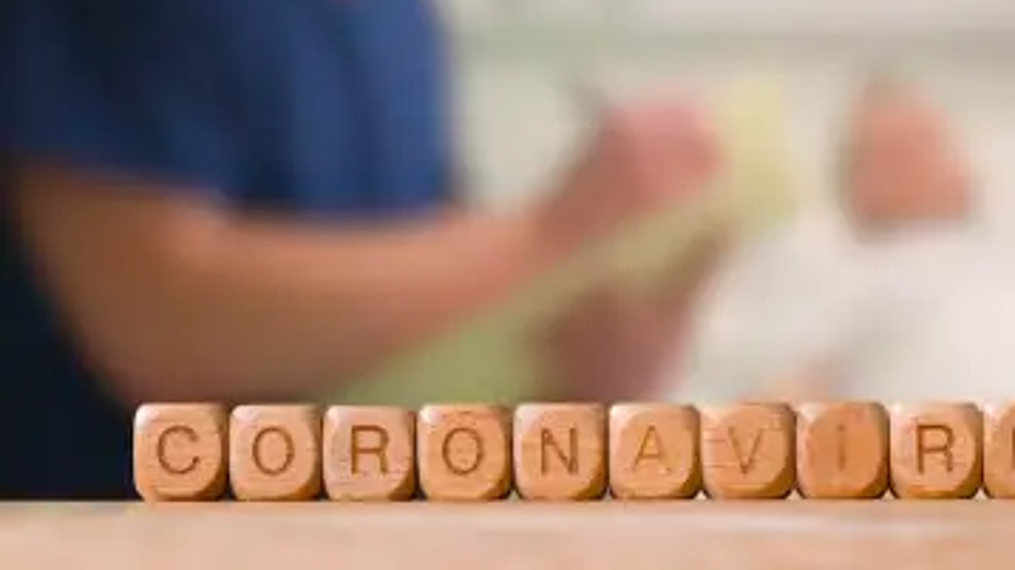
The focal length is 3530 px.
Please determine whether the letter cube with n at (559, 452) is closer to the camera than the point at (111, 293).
Yes
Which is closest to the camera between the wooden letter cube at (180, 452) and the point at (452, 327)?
The wooden letter cube at (180, 452)
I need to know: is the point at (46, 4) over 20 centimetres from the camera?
Yes
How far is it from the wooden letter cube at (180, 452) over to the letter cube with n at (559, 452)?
48 millimetres
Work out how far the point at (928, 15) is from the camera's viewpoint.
547 millimetres
